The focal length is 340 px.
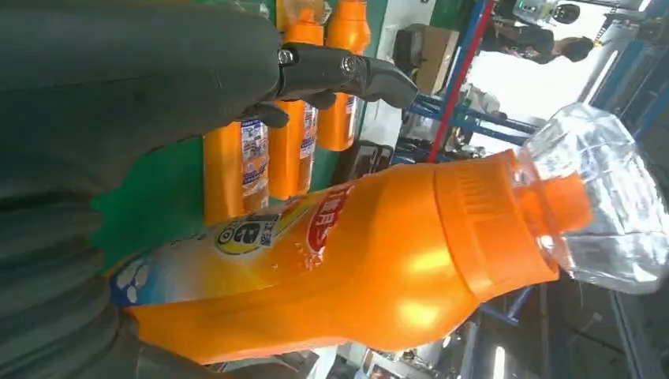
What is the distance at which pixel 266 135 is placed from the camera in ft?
1.309

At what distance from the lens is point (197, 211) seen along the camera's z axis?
16.68 inches

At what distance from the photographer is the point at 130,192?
12.67 inches
